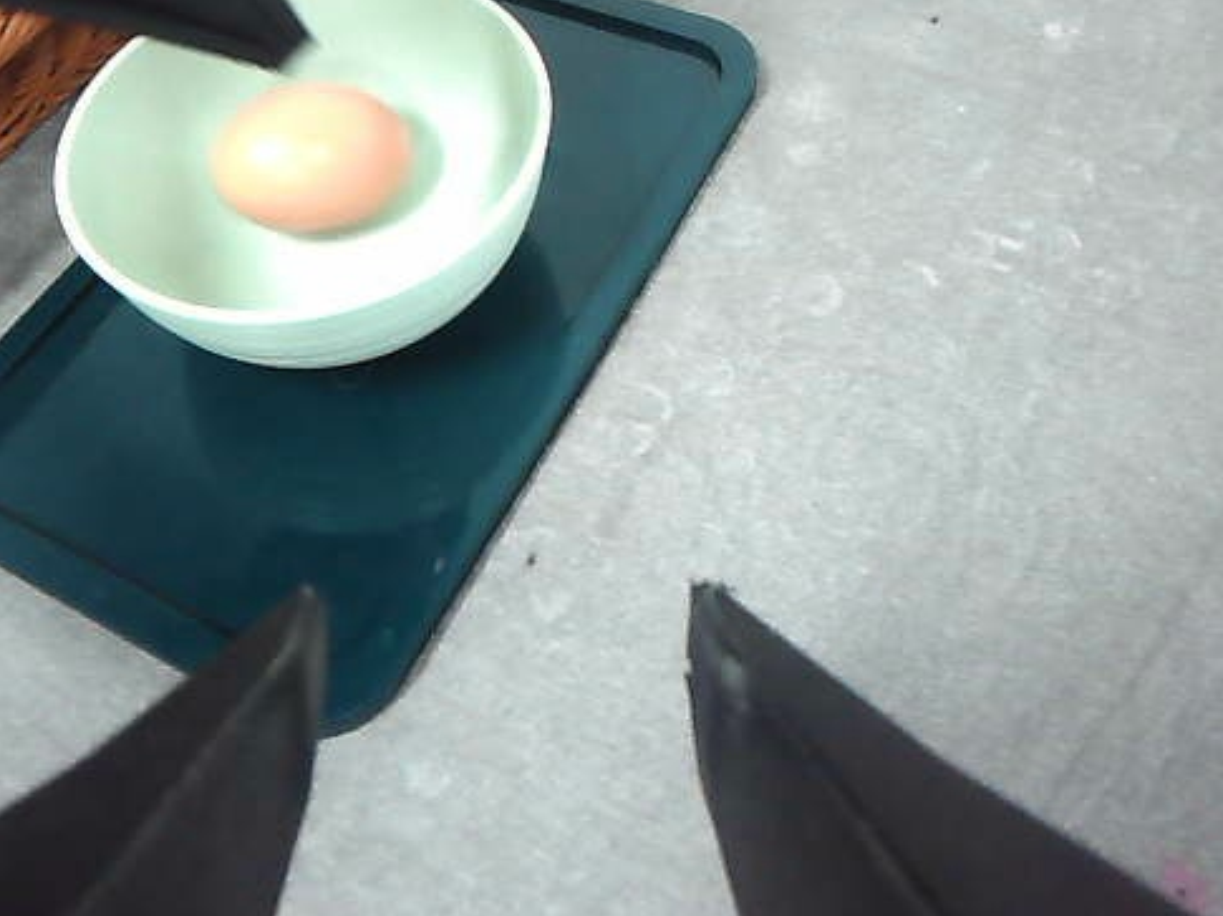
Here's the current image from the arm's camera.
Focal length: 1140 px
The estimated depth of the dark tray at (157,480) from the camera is 32 cm.
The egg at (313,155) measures 6 cm across.
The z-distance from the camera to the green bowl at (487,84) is 33 cm.
